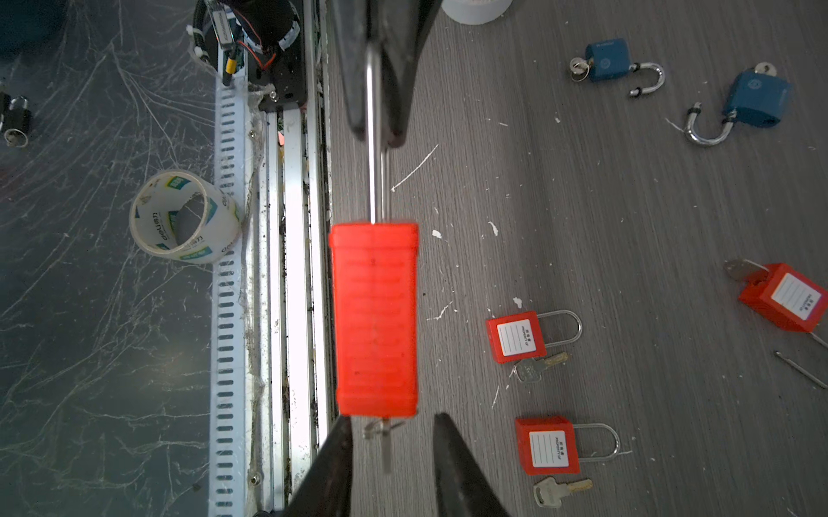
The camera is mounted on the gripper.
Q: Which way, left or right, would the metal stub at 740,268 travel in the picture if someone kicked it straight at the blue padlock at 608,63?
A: left
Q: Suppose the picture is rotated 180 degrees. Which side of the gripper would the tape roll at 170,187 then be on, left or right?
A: right
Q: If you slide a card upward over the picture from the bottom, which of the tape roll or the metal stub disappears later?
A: the tape roll
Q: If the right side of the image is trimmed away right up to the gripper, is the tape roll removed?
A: no
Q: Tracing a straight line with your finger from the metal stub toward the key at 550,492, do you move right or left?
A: left
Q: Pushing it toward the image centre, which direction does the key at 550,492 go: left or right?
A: left
